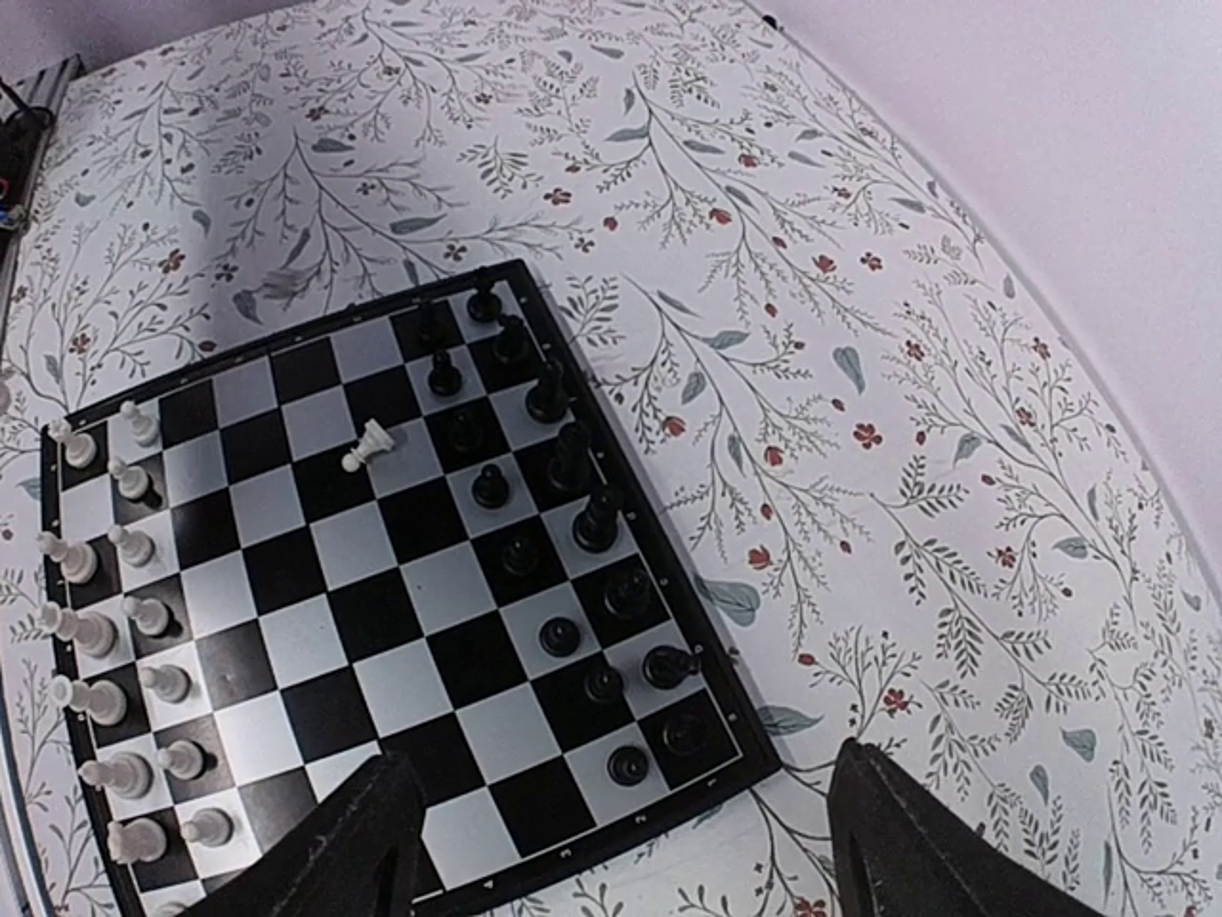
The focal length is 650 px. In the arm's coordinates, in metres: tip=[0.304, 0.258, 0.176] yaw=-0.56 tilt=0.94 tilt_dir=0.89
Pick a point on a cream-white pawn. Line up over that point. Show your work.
Cream-white pawn: pixel (79, 444)
Where the gripper would land: (560, 778)
Gap right in the picture ≈ -0.239 m
Gap up in the picture ≈ 0.125 m
Picture right, in the arm's axes = (cos(yaw), sin(yaw)) = (cos(-0.56), sin(-0.56)) = (0.847, -0.531)
Picture up, in the arm's axes = (-sin(yaw), cos(yaw)) = (0.531, 0.847)
Move = gap right · picture right + gap up · picture up = -0.239 · (0.847, -0.531) + 0.125 · (0.531, 0.847) = (-0.136, 0.233) m
Goal = tip + move = (0.304, 0.258) + (-0.136, 0.233) = (0.168, 0.491) m
Distance to move = √((-0.136)² + 0.233²) = 0.270 m
Lined up before moving (within 0.02 m)? 0.270 ≥ 0.02, so no
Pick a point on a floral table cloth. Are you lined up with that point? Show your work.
Floral table cloth: pixel (944, 562)
Where the gripper would land: (560, 778)
Gap right in the picture ≈ 0.199 m
Gap up in the picture ≈ 0.093 m
Picture right, in the arm's axes = (cos(yaw), sin(yaw)) = (cos(-0.56), sin(-0.56)) = (0.847, -0.531)
Picture up, in the arm's axes = (-sin(yaw), cos(yaw)) = (0.531, 0.847)
Move = gap right · picture right + gap up · picture up = 0.199 · (0.847, -0.531) + 0.093 · (0.531, 0.847) = (0.218, -0.027) m
Goal = tip + move = (0.304, 0.258) + (0.218, -0.027) = (0.522, 0.231) m
Distance to move = √(0.218² + (-0.027)²) = 0.220 m
Lined up (within 0.02 m)? 0.220 ≥ 0.02, so no
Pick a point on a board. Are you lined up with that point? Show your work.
Board: pixel (354, 621)
Where the gripper would land: (560, 778)
Gap right in the picture ≈ -0.082 m
Gap up in the picture ≈ 0.058 m
Picture right, in the arm's axes = (cos(yaw), sin(yaw)) = (cos(-0.56), sin(-0.56)) = (0.847, -0.531)
Picture up, in the arm's axes = (-sin(yaw), cos(yaw)) = (0.531, 0.847)
Move = gap right · picture right + gap up · picture up = -0.082 · (0.847, -0.531) + 0.058 · (0.531, 0.847) = (-0.039, 0.093) m
Goal = tip + move = (0.304, 0.258) + (-0.039, 0.093) = (0.265, 0.351) m
Distance to move = √((-0.039)² + 0.093²) = 0.101 m
Lined up (within 0.02 m)? 0.101 ≥ 0.02, so no
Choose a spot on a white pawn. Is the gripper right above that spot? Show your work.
White pawn: pixel (96, 631)
Where the gripper would land: (560, 778)
Gap right in the picture ≈ -0.199 m
Gap up in the picture ≈ 0.038 m
Picture right, in the arm's axes = (cos(yaw), sin(yaw)) = (cos(-0.56), sin(-0.56)) = (0.847, -0.531)
Picture up, in the arm's axes = (-sin(yaw), cos(yaw)) = (0.531, 0.847)
Move = gap right · picture right + gap up · picture up = -0.199 · (0.847, -0.531) + 0.038 · (0.531, 0.847) = (-0.148, 0.138) m
Goal = tip + move = (0.304, 0.258) + (-0.148, 0.138) = (0.156, 0.396) m
Distance to move = √((-0.148)² + 0.138²) = 0.202 m
Lined up (within 0.02 m)? 0.202 ≥ 0.02, so no
